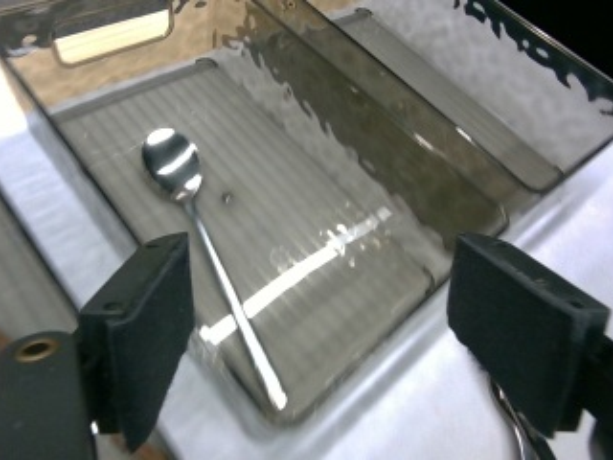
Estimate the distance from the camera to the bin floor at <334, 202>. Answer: 29 cm
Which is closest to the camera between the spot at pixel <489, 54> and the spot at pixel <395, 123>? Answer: the spot at pixel <395, 123>
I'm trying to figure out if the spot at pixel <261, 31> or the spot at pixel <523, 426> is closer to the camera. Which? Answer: the spot at pixel <523, 426>
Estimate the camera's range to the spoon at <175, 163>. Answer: 26 cm
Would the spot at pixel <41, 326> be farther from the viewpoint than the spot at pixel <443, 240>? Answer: no
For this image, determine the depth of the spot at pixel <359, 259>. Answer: 27 cm
